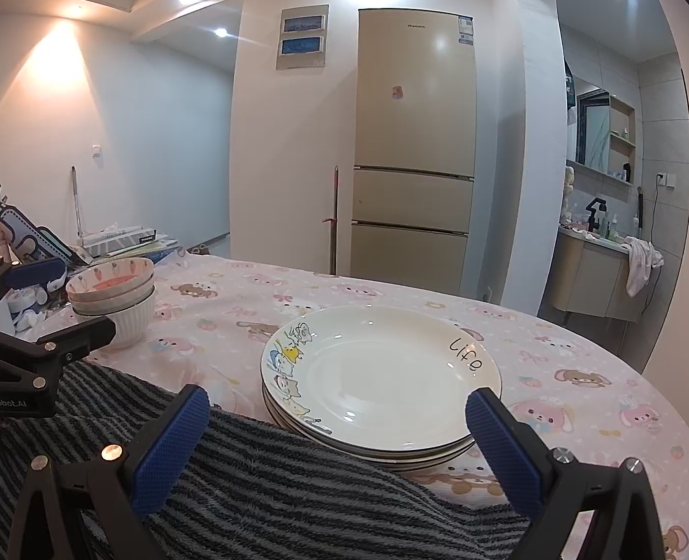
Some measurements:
How far off is the desk at pixel (585, 365) from whoever took this picture?
[A] 19.2 cm
[B] 30.6 cm
[C] 48.9 cm
[D] 12.0 cm
[B]
Under 47 cm from the camera, the plates at pixel (381, 380)?
[A] Yes
[B] No
[A]
Pixel (318, 352) is less than 15 cm from camera, true?
[A] No
[B] Yes
[A]
Am I right that pixel (417, 95) is closer to the camera than pixel (305, 68), or not?
[A] Yes
[B] No
[A]
Compared to pixel (452, 329), how much farther from the lens is pixel (545, 193)?
[A] 148.5 cm
[B] 85.4 cm
[C] 258.2 cm
[B]
How far from the camera would you say pixel (399, 173) is?
[A] 335.6 cm
[B] 200.7 cm
[C] 120.0 cm
[D] 561.3 cm
[C]
What's the straight distance from the desk at pixel (585, 365) over to the plates at pixel (381, 380)?
[A] 47.8 cm
[B] 30.6 cm
[B]
how far is it pixel (545, 193) to pixel (452, 329)
[A] 126.7 cm
[B] 888.6 cm
[C] 464.2 cm
[D] 242.5 cm
[A]
